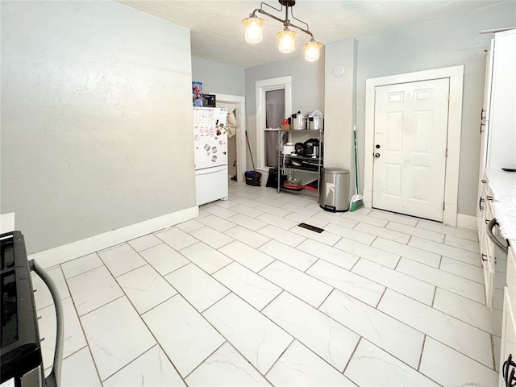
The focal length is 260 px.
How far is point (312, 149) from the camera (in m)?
4.711
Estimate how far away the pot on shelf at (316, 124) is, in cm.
451.6
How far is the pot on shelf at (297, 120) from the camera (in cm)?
475.4
